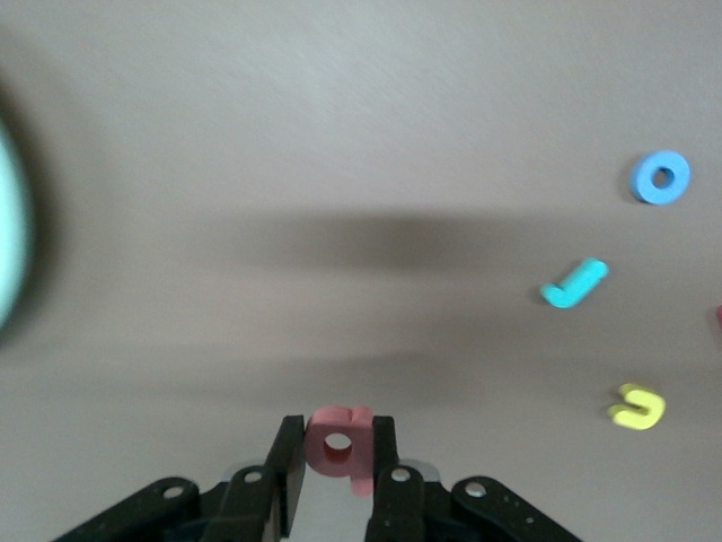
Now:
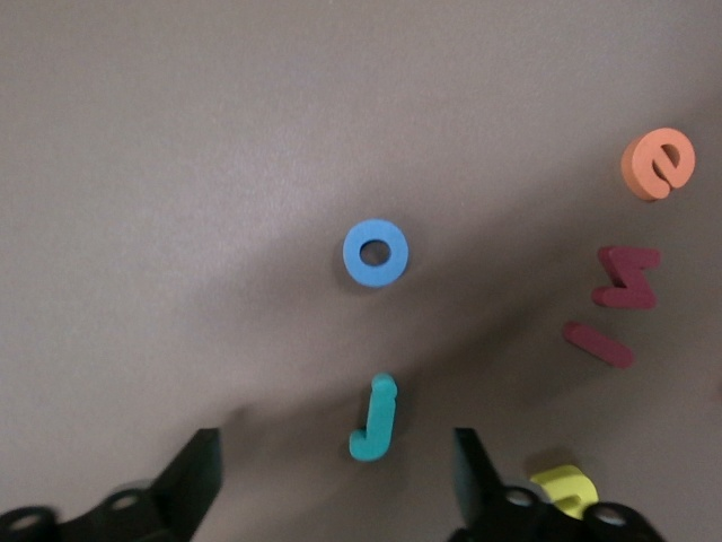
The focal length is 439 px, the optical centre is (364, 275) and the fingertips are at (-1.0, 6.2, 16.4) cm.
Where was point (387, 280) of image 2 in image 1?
[661, 200]
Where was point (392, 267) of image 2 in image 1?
[669, 191]
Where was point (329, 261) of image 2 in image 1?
[617, 170]
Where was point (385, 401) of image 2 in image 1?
[590, 274]
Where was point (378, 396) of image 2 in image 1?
[585, 270]
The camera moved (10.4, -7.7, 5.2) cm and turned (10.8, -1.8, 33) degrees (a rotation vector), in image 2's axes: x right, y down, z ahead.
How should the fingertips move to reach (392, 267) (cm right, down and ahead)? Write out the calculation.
Match in image 1: (669, 191)
Lens distortion: small
Without the rotation = (669, 191) rotated by (-10.8, 1.8, -33) degrees = (603, 119)
Disparity in x = 603 - 392 = 211 px
Pixels from centre = 603 - 364 = 239 px
Depth = (focal length * move right - pixels from centre * move ahead) / disparity = (439 * 10.4 - 239 * 5.2) / 211 = (4565.6 - 1242.8) / 211 = 3322.8 / 211 = 15.7 cm
Right of the camera = (x - centre x) * depth / focal length = (392 - 364) * 15.7 / 439 = 1.0 cm
Down from the camera = (y - centre y) * depth / focal length = (267 - 275) * 15.7 / 439 = -0.3 cm
From the fingertips = (right, down, depth) - fingertips = (1.0, -0.3, 15.7) - (-1.0, 6.2, 16.4) = (2.0, -6.5, -0.7) cm
Between the fingers? no
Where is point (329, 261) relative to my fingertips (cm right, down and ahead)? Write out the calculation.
Match in image 1: (617, 170)
Lens distortion: small
Without the rotation = (617, 170) rotated by (-10.8, 1.8, -33) degrees = (548, 131)
Disparity in x = 548 - 329 = 219 px
Pixels from centre = 548 - 364 = 184 px
Depth = (focal length * move right - pixels from centre * move ahead) / disparity = (439 * 10.4 - 184 * 5.2) / 219 = (4565.6 - 956.8) / 219 = 3608.8 / 219 = 16.5 cm
Right of the camera = (x - centre x) * depth / focal length = (329 - 364) * 16.5 / 439 = -1.3 cm
Down from the camera = (y - centre y) * depth / focal length = (261 - 275) * 16.5 / 439 = -0.5 cm
From the fingertips = (right, down, depth) - fingertips = (-1.3, -0.5, 16.5) - (-1.0, 6.2, 16.4) = (-0.3, -6.7, 0.1) cm
Between the fingers? no
